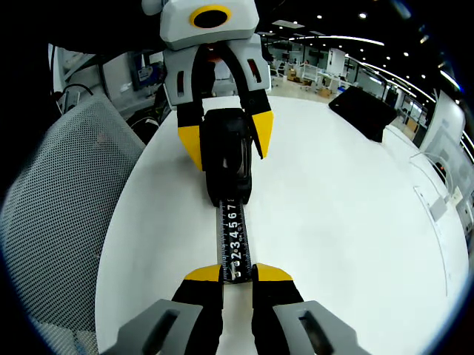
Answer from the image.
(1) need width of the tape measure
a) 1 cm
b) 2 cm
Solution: b) 2 cm
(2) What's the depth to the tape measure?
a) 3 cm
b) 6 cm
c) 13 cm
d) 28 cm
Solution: c) 13 cm
